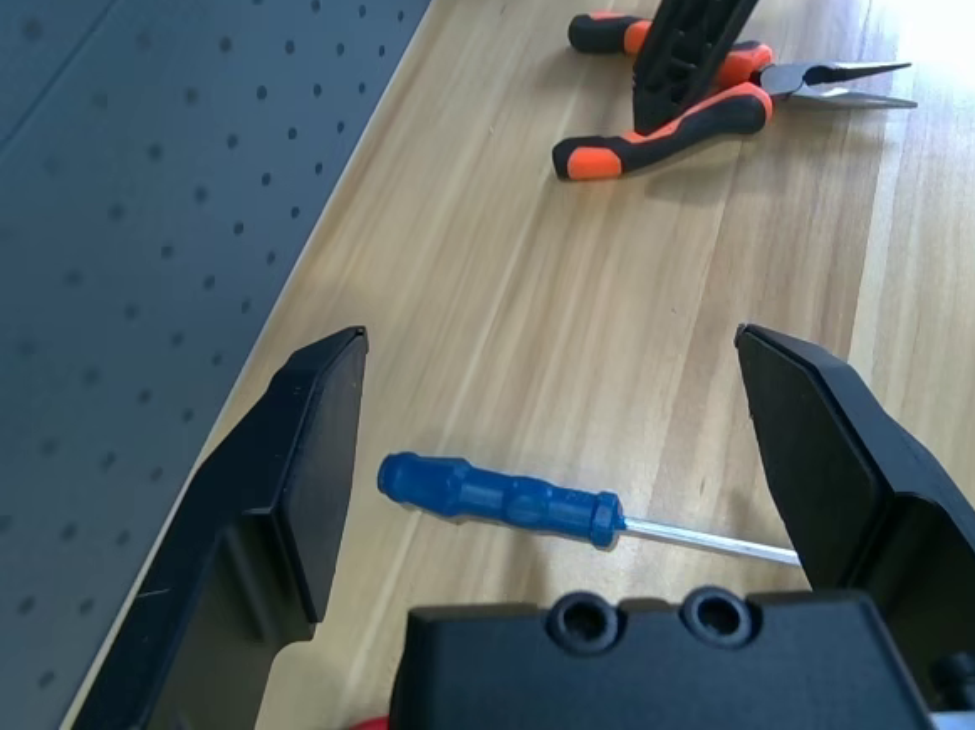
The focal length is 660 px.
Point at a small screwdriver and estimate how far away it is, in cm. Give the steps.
Position in the image: (502, 495)
Opposite edges: (585, 543), (595, 492)
Size in the image = √((595 − 585)² + (543 − 492)²) = 52 px
Physical size ≈ 1.9 cm
Distance = focal length × physical size / size in the image = 660 × 1.9 / 52 = 24.1 cm
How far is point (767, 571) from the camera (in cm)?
22.5
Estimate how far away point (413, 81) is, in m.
0.35
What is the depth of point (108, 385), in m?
0.21
